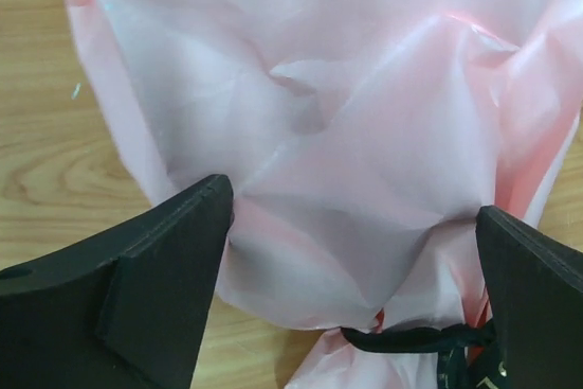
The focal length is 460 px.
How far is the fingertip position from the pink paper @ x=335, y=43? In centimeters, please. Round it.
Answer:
5
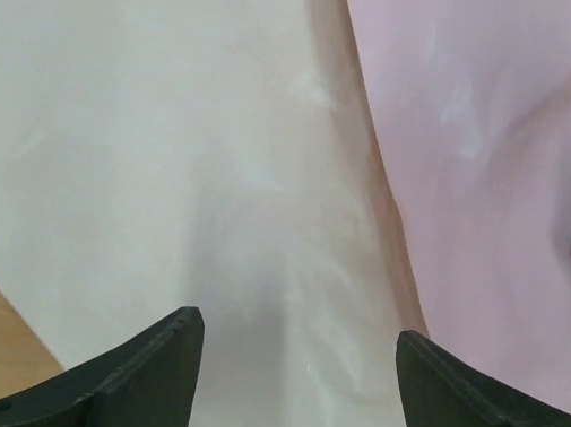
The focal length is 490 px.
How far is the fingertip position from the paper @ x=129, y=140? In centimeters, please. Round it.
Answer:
15
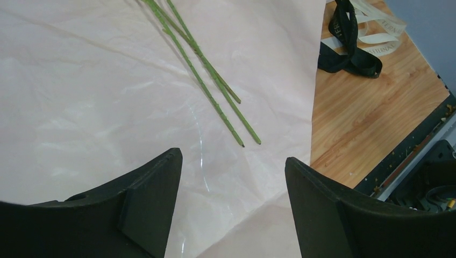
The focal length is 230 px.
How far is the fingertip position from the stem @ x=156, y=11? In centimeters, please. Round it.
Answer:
27
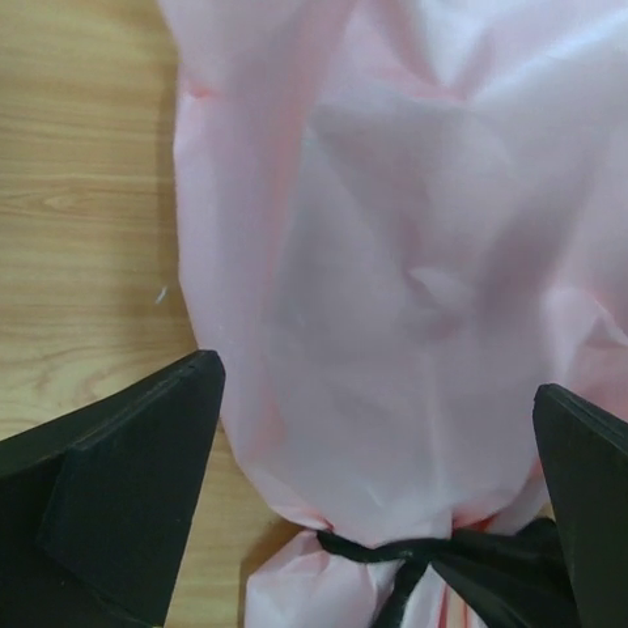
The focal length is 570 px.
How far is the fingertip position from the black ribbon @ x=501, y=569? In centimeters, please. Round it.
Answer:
10
